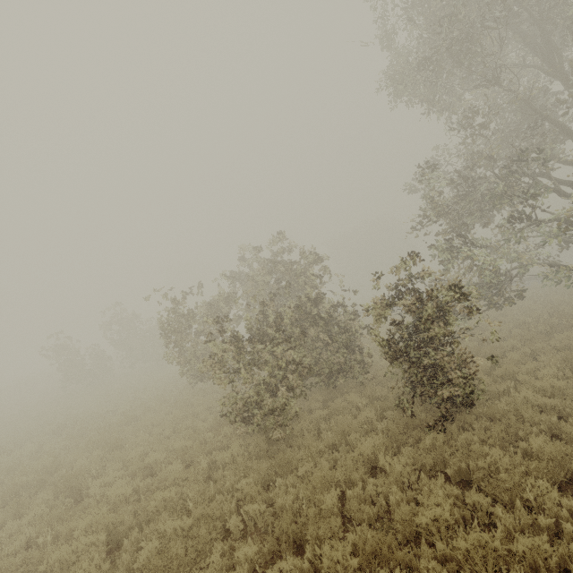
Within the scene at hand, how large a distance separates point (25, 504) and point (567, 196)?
20138mm

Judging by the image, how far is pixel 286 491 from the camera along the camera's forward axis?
635cm

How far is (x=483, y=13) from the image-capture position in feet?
30.0

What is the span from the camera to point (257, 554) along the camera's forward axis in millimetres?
4793

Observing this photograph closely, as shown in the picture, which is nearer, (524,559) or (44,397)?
(524,559)

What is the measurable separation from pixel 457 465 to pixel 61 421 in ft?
63.9

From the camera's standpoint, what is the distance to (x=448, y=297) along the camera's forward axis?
589 cm

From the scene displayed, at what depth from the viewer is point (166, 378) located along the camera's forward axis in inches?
860

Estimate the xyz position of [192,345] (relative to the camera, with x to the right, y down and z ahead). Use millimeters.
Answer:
(-4157, 2581, 12609)

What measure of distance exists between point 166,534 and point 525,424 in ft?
27.5

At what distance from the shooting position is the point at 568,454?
5.27m

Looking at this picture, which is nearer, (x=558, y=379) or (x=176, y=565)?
(x=176, y=565)

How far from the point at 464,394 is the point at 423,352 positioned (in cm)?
127

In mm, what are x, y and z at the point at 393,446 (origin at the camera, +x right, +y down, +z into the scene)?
(2560, 3824, 6855)

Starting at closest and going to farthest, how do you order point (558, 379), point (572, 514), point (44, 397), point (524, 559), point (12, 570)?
point (524, 559) < point (572, 514) < point (12, 570) < point (558, 379) < point (44, 397)

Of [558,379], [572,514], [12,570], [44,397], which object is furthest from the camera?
[44,397]

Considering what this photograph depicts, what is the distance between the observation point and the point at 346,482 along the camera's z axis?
239 inches

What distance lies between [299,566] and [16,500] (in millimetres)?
8184

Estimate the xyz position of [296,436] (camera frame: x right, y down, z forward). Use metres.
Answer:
(0.30, 4.40, 8.40)

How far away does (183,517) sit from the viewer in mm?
5520

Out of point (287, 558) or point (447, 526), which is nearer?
point (287, 558)

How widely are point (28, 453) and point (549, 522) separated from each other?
661 inches

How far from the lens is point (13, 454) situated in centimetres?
1161
